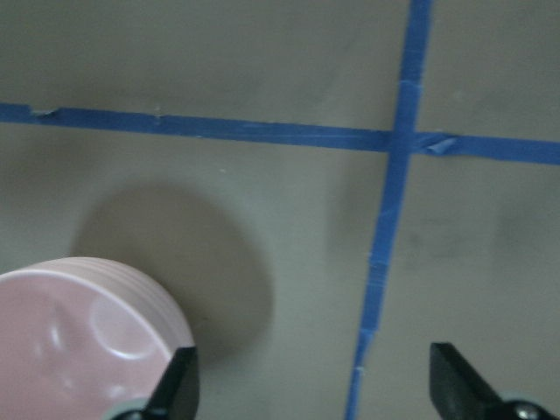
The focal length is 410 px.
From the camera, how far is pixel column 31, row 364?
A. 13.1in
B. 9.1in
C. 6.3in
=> B
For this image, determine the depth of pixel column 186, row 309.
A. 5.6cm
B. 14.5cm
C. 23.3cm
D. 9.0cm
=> C
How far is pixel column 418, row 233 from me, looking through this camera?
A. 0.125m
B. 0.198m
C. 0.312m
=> B
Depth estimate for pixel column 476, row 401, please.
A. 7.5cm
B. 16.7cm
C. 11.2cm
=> C
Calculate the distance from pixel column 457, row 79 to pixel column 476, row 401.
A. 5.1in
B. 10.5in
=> A
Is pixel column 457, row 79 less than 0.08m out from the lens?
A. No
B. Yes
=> A
